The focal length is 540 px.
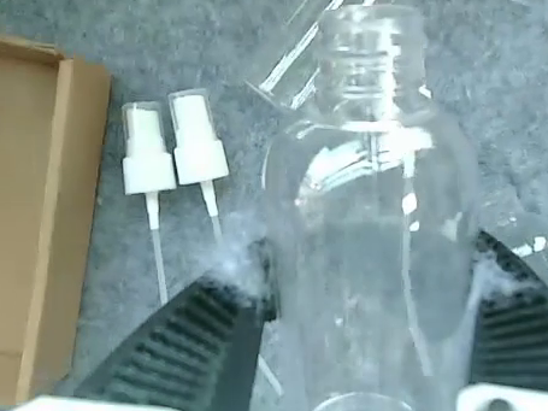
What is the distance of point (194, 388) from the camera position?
9.1 cm

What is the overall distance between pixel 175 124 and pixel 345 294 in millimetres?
152

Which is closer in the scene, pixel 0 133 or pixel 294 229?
pixel 294 229

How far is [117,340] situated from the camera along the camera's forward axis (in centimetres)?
27.8

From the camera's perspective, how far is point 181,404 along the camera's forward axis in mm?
88

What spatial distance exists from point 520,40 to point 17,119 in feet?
0.776

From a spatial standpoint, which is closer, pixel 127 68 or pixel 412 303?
pixel 412 303

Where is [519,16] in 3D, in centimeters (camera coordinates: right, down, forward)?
(10.8, -8.3, 23.0)

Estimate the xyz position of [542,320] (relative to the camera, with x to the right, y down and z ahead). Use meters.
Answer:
(0.047, 0.020, 0.095)

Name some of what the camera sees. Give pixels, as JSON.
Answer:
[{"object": "uncapped bottle", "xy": [371, 162]}]

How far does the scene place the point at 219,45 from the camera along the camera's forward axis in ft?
0.823

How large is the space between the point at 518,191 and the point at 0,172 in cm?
24.5

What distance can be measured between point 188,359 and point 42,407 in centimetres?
2.4

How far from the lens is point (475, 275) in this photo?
11.0 cm

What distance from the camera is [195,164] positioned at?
0.240m

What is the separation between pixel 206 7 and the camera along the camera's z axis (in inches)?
9.81

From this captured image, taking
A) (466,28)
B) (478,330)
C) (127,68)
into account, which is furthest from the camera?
(127,68)

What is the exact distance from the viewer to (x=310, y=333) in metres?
0.120
